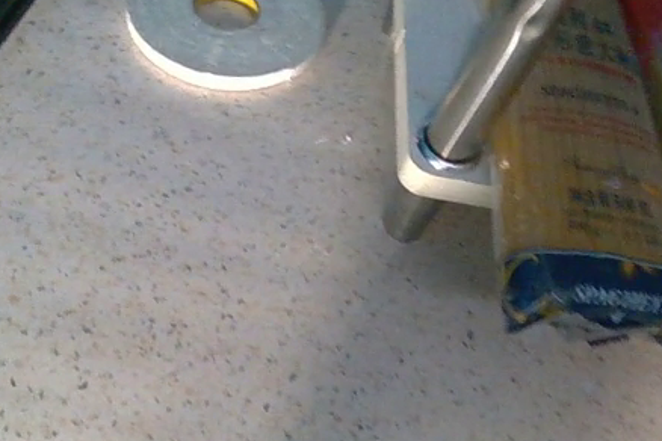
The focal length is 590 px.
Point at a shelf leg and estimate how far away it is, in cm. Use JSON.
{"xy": [488, 65], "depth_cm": 21.5}
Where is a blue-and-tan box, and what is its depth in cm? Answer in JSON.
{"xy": [588, 188], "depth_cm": 22.9}
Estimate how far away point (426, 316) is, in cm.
29.6
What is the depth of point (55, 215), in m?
0.286
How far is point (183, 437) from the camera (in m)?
0.248
